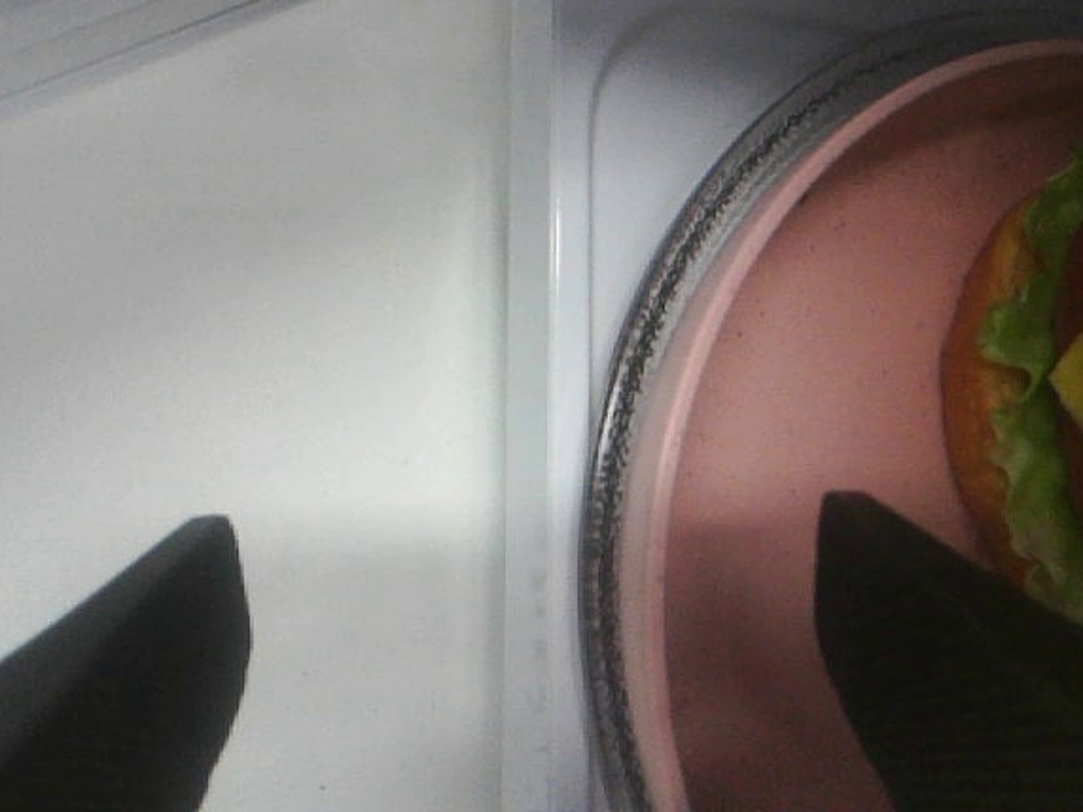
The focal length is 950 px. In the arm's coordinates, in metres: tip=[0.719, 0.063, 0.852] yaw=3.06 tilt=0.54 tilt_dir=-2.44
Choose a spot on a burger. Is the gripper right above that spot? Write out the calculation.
Burger: pixel (1047, 379)
Going straight down, the gripper lands at: (330, 466)
Error right in the image ≈ 0.099 m
Error up in the image ≈ 0.022 m
Image right, in the arm's axes = (cos(yaw), sin(yaw)) = (cos(3.06), sin(3.06)) = (-0.997, 0.082)
Image up, in the arm's axes = (-sin(yaw), cos(yaw)) = (-0.082, -0.997)
Move = error right × image right + error up × image up = 0.099 × (-0.997, 0.082) + 0.022 × (-0.082, -0.997) = (-0.101, -0.014) m
Goal = tip + move = (0.719, 0.063) + (-0.101, -0.014) = (0.618, 0.049) m
Distance to move = √((-0.101)² + (-0.014)²) = 0.102 m
Lined up (within 0.02 m)? 0.102 ≥ 0.02, so no
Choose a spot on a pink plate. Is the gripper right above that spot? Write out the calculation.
Pink plate: pixel (801, 436)
Going straight down, the gripper lands at: (330, 466)
Error right in the image ≈ 0.076 m
Error up in the image ≈ 0.010 m
Image right, in the arm's axes = (cos(yaw), sin(yaw)) = (cos(3.06), sin(3.06)) = (-0.997, 0.082)
Image up, in the arm's axes = (-sin(yaw), cos(yaw)) = (-0.082, -0.997)
Move = error right × image right + error up × image up = 0.076 × (-0.997, 0.082) + 0.010 × (-0.082, -0.997) = (-0.077, -0.004) m
Goal = tip + move = (0.719, 0.063) + (-0.077, -0.004) = (0.642, 0.059) m
Distance to move = √((-0.077)² + (-0.004)²) = 0.077 m
Lined up (within 0.02 m)? 0.077 ≥ 0.02, so no
